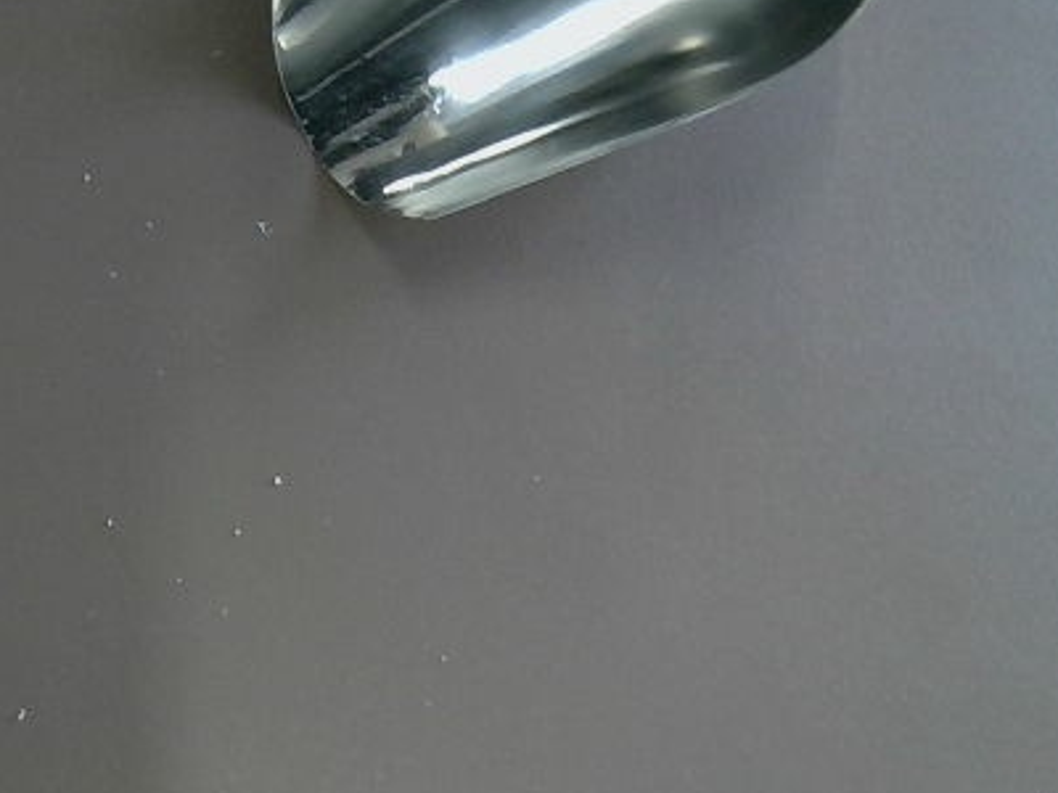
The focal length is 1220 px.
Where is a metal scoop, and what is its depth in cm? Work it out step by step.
Position in the image: (493, 19)
Endpoints: (273, 38), (826, 38)
Apparent span = 826 - 273 = 553 px
Physical span: about 12.6 cm
Depth = focal length * physical span / apparent span = 1220 * 12.6 / 553 = 27.8 cm
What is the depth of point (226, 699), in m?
0.314
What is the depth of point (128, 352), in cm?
30.7
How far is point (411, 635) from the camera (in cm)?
31.5
